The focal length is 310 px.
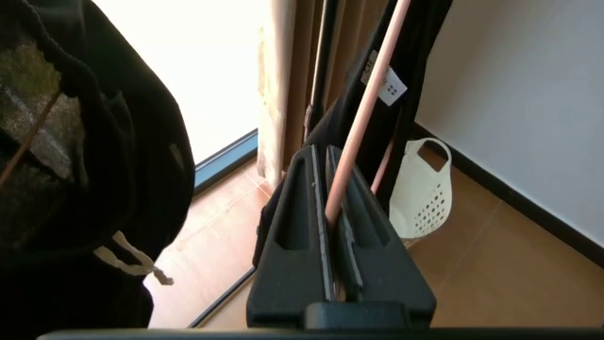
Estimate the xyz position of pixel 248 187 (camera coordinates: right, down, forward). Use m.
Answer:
(-0.237, 0.076, 1.443)

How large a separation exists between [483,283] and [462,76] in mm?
895

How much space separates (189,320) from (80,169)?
3.258ft

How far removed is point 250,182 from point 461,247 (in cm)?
99.6

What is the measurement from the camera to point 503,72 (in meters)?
1.229

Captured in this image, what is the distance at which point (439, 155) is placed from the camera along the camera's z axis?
1658 millimetres

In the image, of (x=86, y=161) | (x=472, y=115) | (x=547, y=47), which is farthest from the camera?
(x=472, y=115)

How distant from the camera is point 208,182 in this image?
1404 mm

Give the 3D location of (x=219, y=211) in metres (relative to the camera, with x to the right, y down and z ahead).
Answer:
(-0.353, 0.176, 1.356)

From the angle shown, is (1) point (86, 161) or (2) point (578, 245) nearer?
(1) point (86, 161)

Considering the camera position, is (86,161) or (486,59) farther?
(486,59)

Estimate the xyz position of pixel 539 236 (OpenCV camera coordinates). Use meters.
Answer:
(1.104, 0.300, 1.392)

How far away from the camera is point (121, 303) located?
0.307 meters

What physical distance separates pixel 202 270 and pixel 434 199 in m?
0.961

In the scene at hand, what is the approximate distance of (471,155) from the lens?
152.5cm

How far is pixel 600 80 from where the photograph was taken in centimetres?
102.4

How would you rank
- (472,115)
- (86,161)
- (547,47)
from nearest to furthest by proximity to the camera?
(86,161), (547,47), (472,115)

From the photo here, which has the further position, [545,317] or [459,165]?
[459,165]

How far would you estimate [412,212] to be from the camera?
1.340 m

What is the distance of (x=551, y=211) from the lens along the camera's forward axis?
1.360m

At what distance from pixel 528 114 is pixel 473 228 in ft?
1.761

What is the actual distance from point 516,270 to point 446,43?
3.362 feet

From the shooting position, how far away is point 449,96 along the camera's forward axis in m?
1.455
